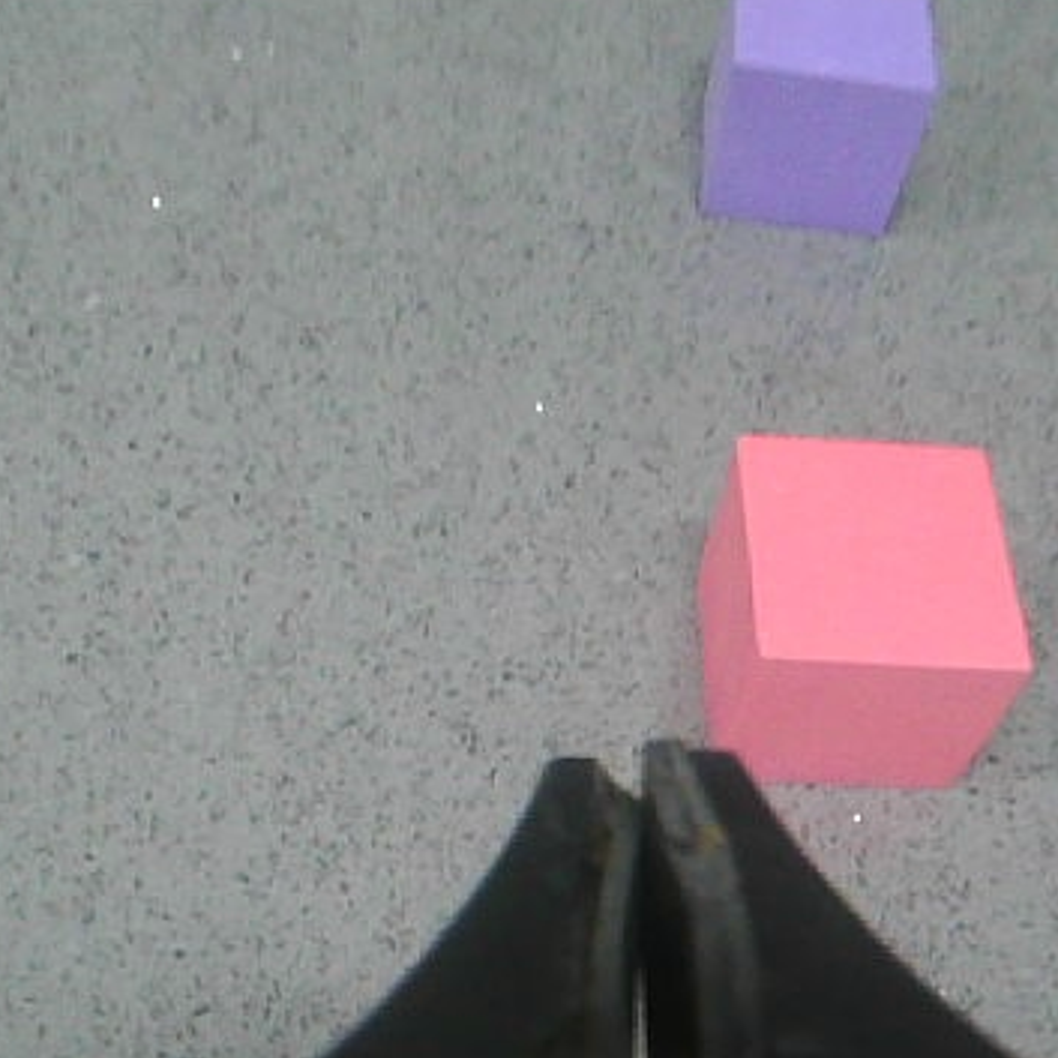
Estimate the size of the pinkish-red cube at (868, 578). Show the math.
True span ≈ 8.0 cm
Endpoints: (858, 781), (875, 446)
Span in pixels = √((875 - 858)² + (781 - 446)²) = 335 px
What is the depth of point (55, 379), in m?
0.40
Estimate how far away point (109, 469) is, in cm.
38.5
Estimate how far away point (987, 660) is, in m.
0.31
